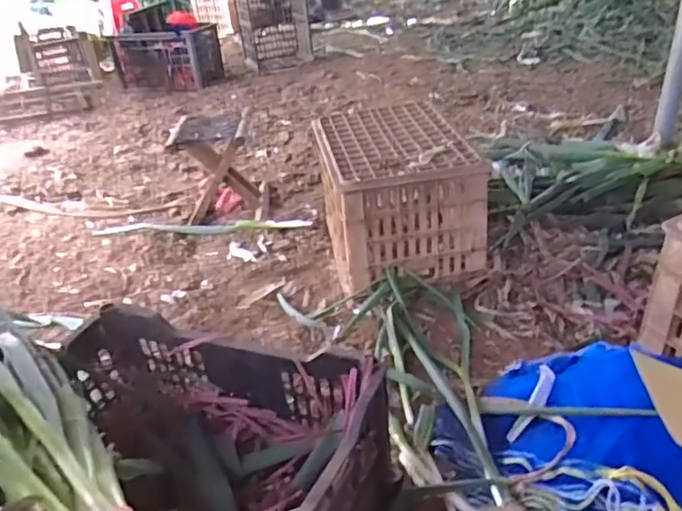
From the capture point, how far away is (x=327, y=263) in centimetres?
147.6

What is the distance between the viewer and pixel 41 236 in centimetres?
178.8

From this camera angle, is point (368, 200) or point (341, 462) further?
point (368, 200)

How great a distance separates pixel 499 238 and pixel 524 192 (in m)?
0.248

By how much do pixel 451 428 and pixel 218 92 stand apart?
7.473ft

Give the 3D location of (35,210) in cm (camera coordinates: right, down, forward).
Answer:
(-98.2, -14.4, 194.7)

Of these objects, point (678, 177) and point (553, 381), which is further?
point (678, 177)

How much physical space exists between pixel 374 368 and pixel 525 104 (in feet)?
6.619

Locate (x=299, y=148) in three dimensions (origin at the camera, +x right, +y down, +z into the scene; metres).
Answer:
(-0.148, -0.389, 2.121)

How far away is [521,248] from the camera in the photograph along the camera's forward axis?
1421mm

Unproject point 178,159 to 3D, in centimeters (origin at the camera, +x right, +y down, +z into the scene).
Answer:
(-58.3, -34.5, 213.6)

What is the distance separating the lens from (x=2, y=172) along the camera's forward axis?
2.223m

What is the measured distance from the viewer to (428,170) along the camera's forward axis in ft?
3.905

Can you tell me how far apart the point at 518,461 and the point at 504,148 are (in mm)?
1297

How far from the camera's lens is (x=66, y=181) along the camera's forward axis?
2.092 meters

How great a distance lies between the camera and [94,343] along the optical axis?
89.3 centimetres

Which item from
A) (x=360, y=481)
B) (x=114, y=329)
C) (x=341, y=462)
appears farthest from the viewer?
(x=114, y=329)

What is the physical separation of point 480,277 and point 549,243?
0.257 m

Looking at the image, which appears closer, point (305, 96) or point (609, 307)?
point (609, 307)

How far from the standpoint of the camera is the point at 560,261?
4.407ft

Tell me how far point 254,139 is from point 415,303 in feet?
4.014

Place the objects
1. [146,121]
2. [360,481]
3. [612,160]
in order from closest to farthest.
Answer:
[360,481]
[612,160]
[146,121]

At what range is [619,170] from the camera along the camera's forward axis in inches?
60.49
